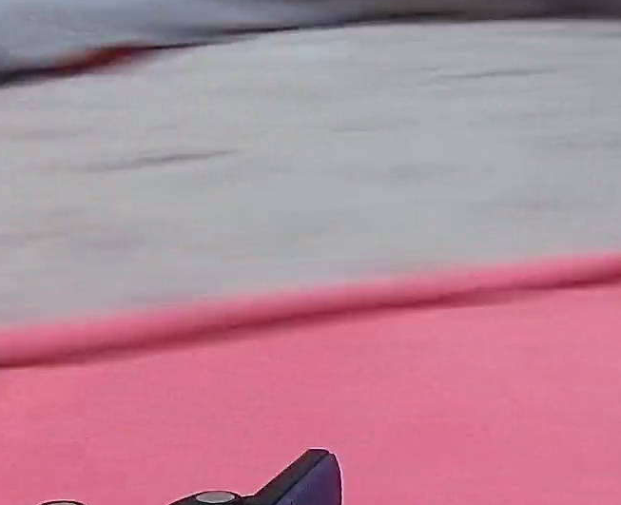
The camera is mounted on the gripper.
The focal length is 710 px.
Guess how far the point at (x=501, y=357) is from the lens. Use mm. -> 313 mm
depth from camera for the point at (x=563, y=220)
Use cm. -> 42.0 cm
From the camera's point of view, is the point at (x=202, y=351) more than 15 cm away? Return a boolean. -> true
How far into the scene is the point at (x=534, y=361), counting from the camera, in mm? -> 308 mm
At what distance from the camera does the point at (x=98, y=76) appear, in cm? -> 82.8 cm
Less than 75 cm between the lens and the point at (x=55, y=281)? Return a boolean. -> true
